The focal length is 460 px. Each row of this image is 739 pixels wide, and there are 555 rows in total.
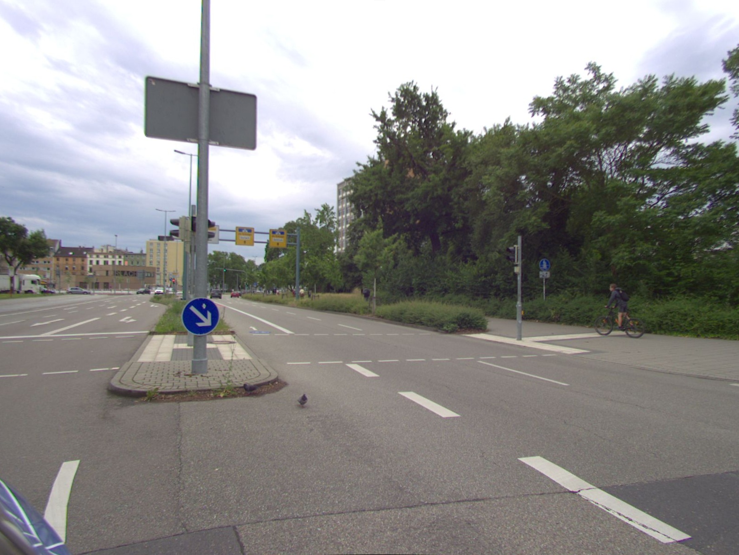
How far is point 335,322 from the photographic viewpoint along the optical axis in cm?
2349

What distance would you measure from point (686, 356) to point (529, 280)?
14.7m

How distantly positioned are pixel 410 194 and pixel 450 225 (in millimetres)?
8585

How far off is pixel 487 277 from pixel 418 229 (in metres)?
12.5

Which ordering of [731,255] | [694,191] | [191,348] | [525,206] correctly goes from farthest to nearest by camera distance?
[525,206], [694,191], [731,255], [191,348]

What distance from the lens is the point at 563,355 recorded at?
12.3 metres

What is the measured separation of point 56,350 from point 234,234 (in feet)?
112

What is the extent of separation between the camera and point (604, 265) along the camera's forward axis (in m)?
22.4

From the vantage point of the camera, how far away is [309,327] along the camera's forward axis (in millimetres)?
19737

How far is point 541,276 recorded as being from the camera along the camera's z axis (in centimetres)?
2298

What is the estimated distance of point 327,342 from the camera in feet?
45.6

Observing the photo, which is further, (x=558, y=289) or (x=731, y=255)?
(x=558, y=289)

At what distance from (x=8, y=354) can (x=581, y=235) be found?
26777mm

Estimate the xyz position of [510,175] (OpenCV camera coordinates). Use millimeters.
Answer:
(7227, -5046, 23404)

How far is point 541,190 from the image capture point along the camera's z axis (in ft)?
83.8

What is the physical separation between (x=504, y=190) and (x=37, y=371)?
2432cm

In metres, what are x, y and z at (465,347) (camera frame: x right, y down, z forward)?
(2.89, 2.04, 13.77)

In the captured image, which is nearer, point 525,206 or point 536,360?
point 536,360

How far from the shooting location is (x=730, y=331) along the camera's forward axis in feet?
49.3

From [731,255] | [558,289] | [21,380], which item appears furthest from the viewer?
[558,289]

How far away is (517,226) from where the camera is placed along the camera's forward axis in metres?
23.8

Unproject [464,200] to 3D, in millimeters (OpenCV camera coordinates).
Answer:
(7493, -5856, 35743)

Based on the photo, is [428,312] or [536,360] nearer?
[536,360]
